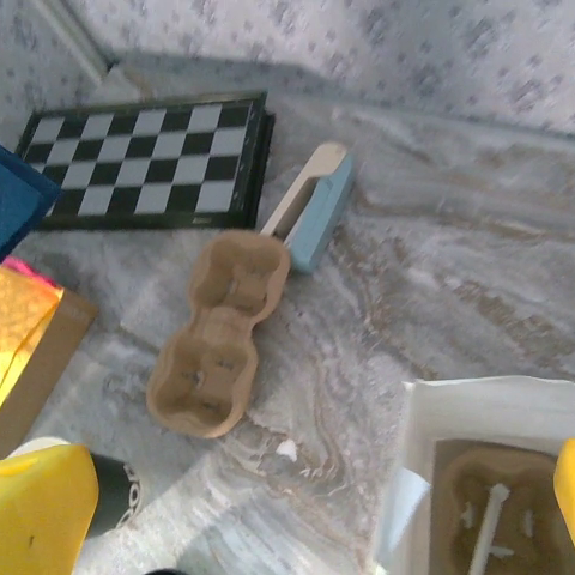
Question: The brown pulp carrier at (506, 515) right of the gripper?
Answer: Yep.

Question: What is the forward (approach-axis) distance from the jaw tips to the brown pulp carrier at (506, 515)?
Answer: 8 in.

